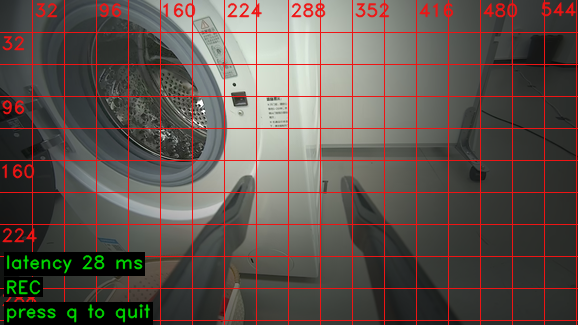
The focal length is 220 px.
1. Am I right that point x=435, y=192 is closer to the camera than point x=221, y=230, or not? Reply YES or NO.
NO
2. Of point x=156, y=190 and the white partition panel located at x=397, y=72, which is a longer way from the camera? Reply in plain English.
The white partition panel located at x=397, y=72 sits farther back.
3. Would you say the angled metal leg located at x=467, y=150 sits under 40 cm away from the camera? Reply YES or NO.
NO
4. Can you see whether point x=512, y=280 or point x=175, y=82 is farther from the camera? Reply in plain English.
Point x=175, y=82 is farther.
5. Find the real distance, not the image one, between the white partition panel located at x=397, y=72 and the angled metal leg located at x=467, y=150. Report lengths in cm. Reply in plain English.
About 42.6 cm apart.
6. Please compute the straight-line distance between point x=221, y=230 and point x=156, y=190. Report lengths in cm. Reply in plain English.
Roughly 45.6 cm.
